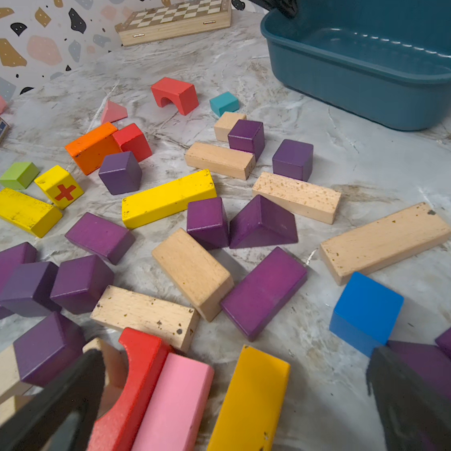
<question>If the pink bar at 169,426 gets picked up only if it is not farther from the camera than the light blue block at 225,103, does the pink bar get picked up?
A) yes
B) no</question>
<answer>A</answer>
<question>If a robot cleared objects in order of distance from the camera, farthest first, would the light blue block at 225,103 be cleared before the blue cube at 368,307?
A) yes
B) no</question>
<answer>A</answer>
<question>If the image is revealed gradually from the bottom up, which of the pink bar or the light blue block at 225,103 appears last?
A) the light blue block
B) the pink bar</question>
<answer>A</answer>
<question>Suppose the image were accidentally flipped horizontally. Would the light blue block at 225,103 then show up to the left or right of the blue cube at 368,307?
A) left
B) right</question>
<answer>B</answer>
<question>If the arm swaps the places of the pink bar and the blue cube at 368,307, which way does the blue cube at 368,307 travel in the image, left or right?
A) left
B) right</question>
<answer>A</answer>
